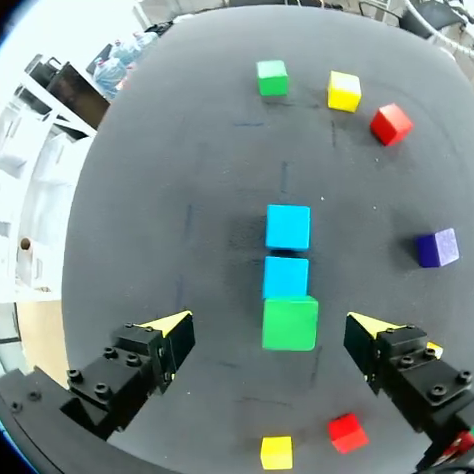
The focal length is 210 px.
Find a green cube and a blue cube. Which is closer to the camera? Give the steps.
Green cube: pixel (291, 318), depth ≈ 11.2 cm
Blue cube: pixel (289, 221), depth ≈ 14.9 cm
Compare the depths: 11.2 < 14.9
Answer: green cube
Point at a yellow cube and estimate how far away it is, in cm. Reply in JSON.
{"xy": [344, 88], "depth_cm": 16.1}
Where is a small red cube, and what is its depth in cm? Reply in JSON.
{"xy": [391, 124], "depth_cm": 15.4}
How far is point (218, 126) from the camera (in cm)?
19.7
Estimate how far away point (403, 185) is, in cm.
17.6
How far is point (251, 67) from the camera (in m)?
0.209
